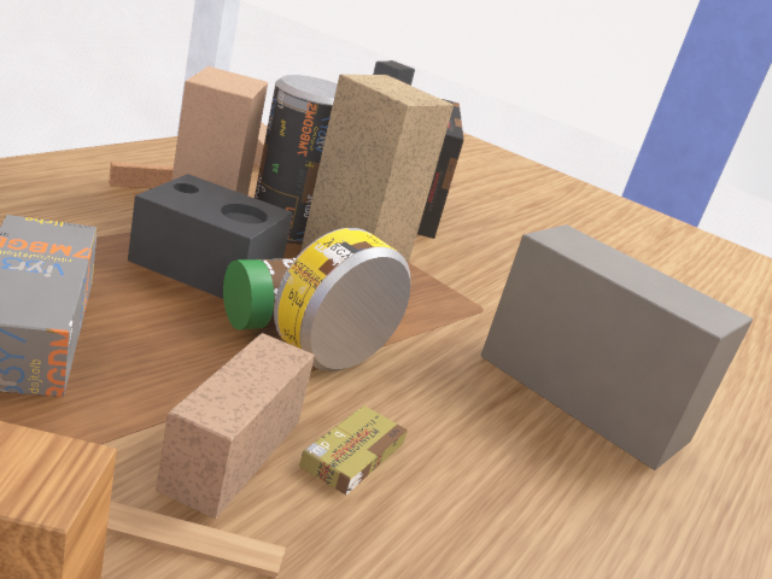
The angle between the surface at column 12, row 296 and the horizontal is 0 degrees.
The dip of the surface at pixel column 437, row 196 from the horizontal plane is 90 degrees.
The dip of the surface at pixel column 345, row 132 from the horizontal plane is 90 degrees.
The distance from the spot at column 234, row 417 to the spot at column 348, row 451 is 3 inches.
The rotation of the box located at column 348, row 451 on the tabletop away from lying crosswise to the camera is 59 degrees.
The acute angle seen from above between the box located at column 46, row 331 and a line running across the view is 78 degrees.
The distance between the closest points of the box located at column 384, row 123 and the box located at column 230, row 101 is 2 inches.
